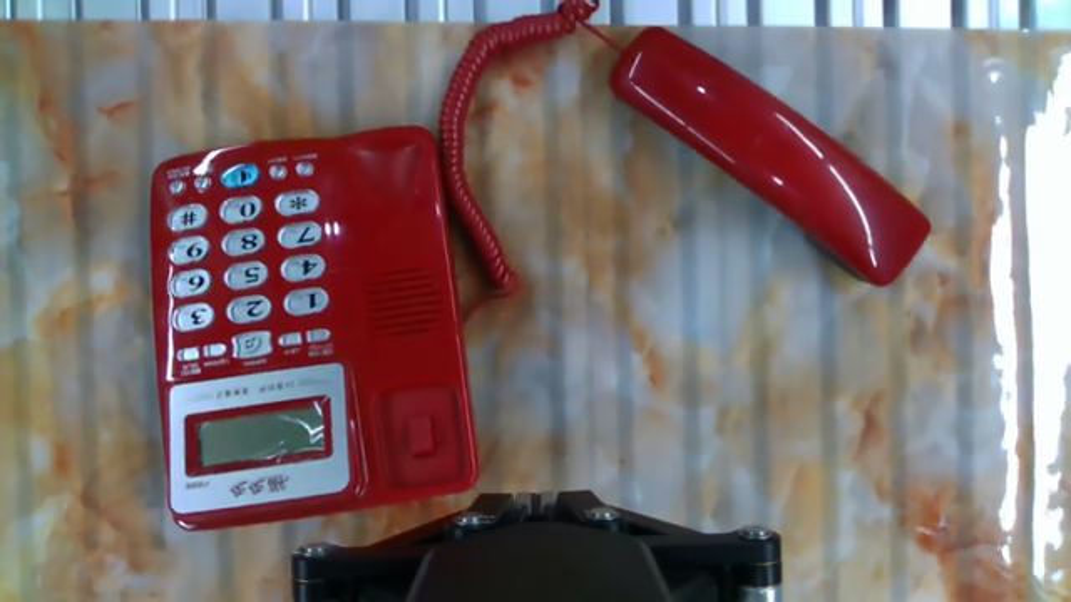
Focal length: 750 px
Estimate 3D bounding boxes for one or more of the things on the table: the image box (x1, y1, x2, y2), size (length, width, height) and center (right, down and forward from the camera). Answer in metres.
red telephone handset: [151, 127, 477, 530]; [0.200, 0.161, 0.068]; [-0.123, 0.011, 0.419] m

